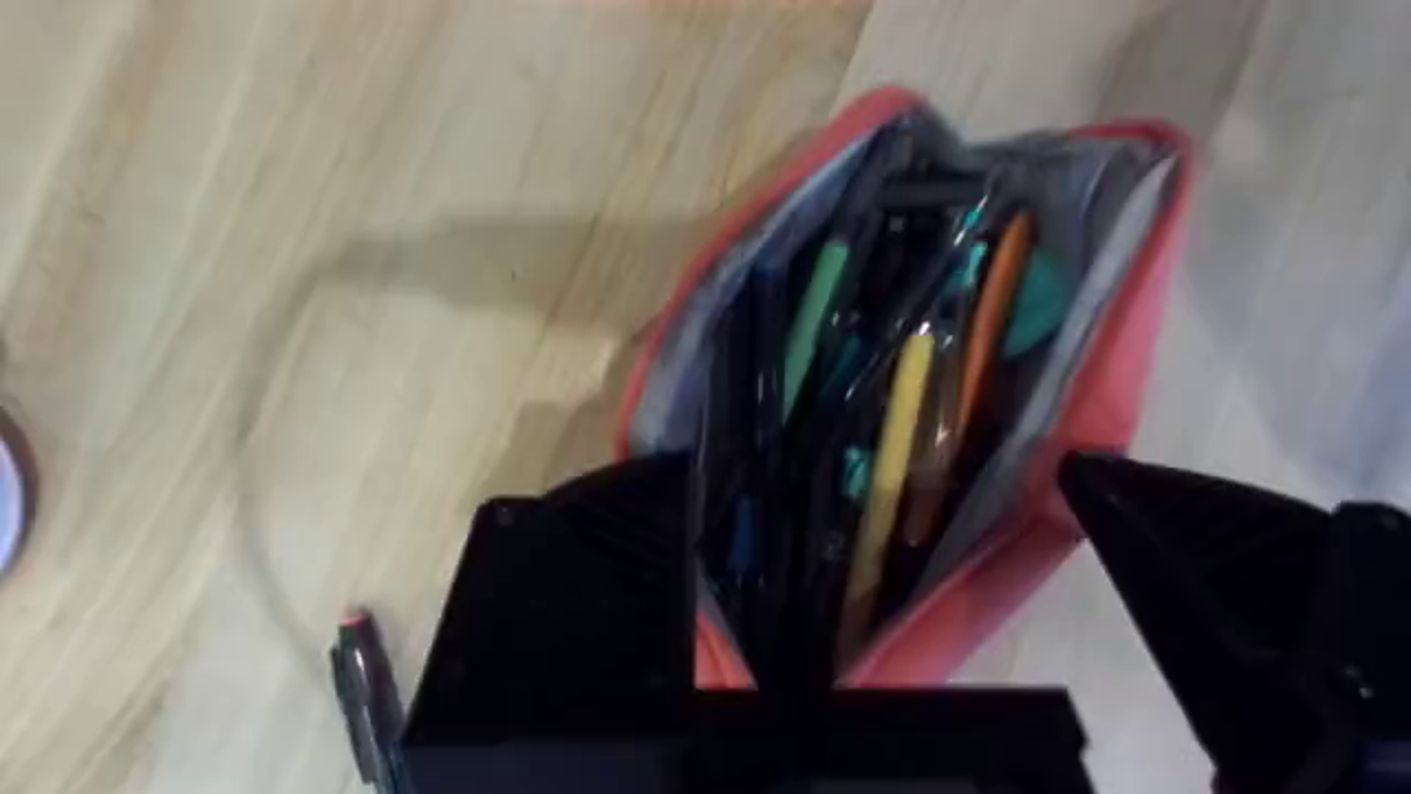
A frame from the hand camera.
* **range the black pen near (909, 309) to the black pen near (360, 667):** 21 cm.
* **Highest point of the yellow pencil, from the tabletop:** 3 cm.
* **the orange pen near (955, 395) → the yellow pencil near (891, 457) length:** 3 cm.
